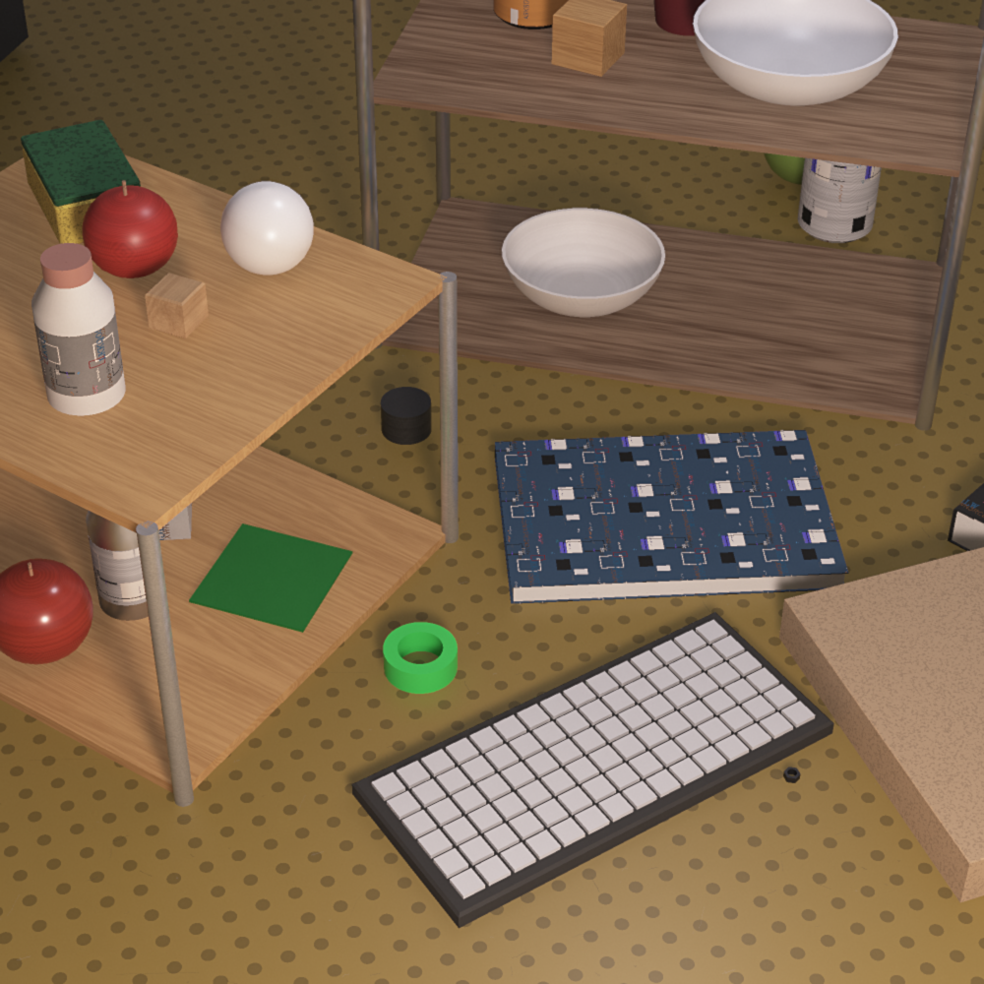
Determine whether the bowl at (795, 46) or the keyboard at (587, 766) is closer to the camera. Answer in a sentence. In the comparison between the bowl at (795, 46) and the keyboard at (587, 766), the closer to the camera is the keyboard.
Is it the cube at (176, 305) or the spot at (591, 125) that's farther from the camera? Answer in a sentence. Seen from the camera, of the cube at (176, 305) and the spot at (591, 125) the further one is the spot at (591, 125).
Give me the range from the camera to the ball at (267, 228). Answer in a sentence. Looking through the camera, the ball at (267, 228) is about 134 cm away.
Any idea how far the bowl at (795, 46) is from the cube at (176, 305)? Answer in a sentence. A straight line from the bowl at (795, 46) to the cube at (176, 305) would be 59 cm long.
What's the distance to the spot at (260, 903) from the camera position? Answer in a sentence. The depth of the spot at (260, 903) is 128 cm.
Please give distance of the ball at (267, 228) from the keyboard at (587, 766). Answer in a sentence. A straight line from the ball at (267, 228) to the keyboard at (587, 766) would be 41 cm long.
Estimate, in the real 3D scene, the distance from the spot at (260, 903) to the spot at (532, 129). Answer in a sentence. The 3D distance between the spot at (260, 903) and the spot at (532, 129) comes to 97 cm.
